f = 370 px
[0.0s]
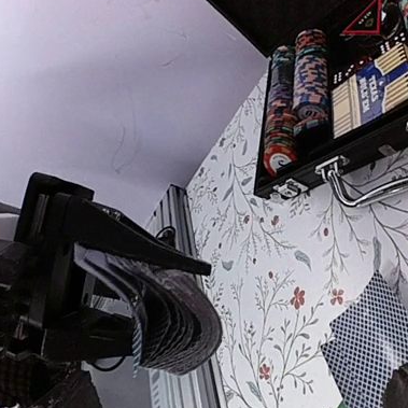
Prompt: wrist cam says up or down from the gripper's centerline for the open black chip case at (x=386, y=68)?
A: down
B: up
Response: B: up

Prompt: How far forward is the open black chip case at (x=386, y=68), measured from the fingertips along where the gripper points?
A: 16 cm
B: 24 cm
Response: B: 24 cm

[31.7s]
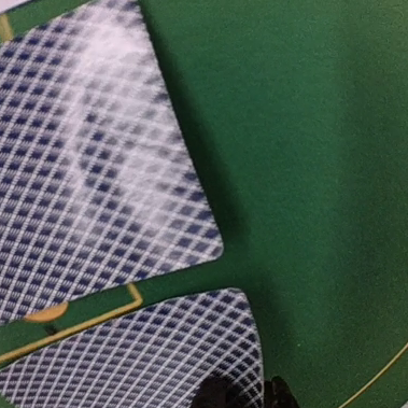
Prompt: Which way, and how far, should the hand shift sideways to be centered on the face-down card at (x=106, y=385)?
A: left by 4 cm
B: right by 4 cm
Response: A: left by 4 cm

